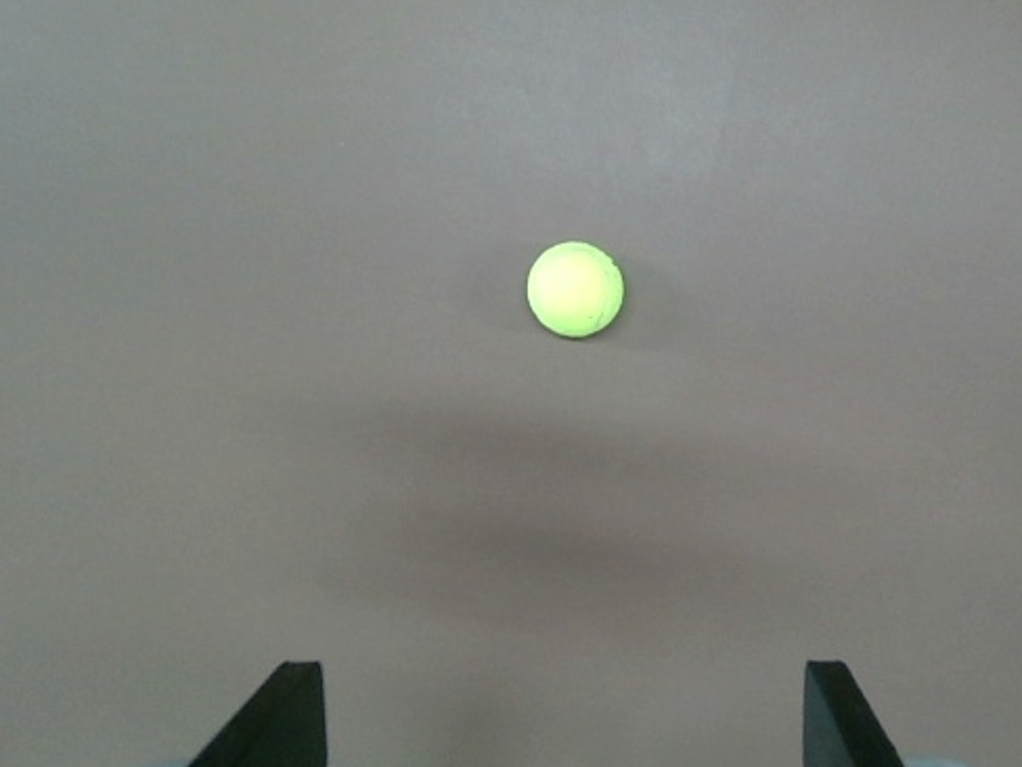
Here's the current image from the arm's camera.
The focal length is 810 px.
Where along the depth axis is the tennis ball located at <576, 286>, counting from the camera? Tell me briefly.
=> Depth: 55.4 centimetres.
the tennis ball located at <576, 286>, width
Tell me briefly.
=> Something like 6.5 centimetres.
